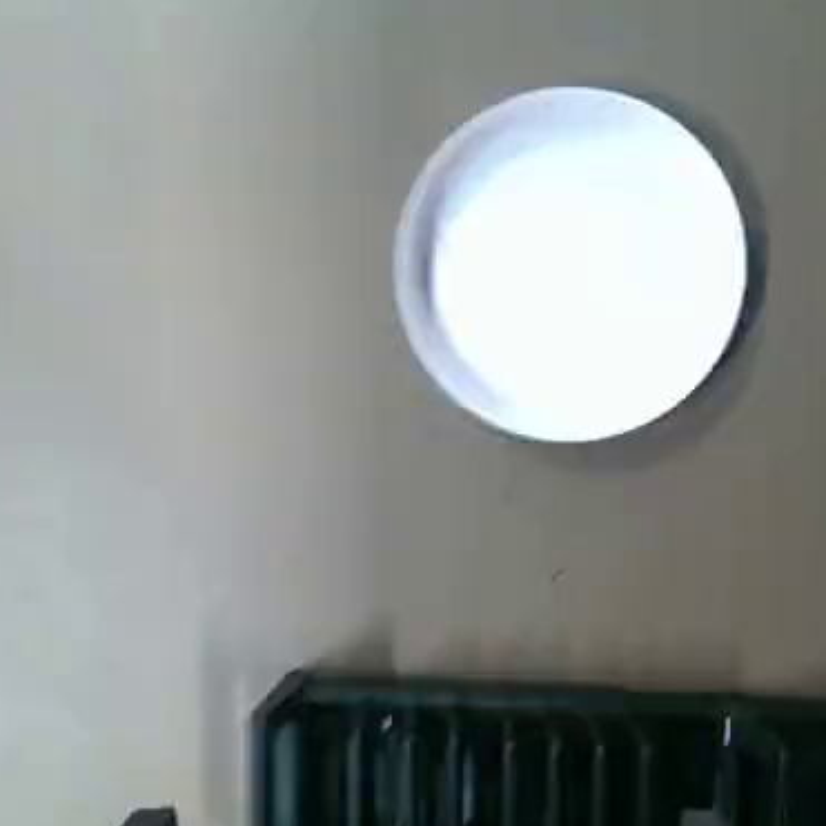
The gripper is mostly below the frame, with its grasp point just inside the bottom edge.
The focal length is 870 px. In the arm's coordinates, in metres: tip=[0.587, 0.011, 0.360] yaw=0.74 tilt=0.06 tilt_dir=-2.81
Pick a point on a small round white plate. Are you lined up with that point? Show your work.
Small round white plate: pixel (571, 259)
Spot straight below the gripper: (502, 554)
Offset right in the picture ≈ 0.041 m
Offset up in the picture ≈ 0.167 m
Picture right, in the arm's axes = (cos(yaw), sin(yaw)) = (cos(0.74), sin(0.74)) = (0.738, 0.674)
Picture up, in the arm's axes = (-sin(yaw), cos(yaw)) = (-0.674, 0.738)
Move = offset right * picture right + offset up * picture up = 0.041 * (0.738, 0.674) + 0.167 * (-0.674, 0.738) = (-0.082, 0.151) m
Goal = tip + move = (0.587, 0.011) + (-0.082, 0.151) = (0.505, 0.162) m
Distance to move = sqrt((-0.082)^2 + 0.151^2) = 0.172 m
Lined up (within 0.02 m)? 0.172 >= 0.02, so no
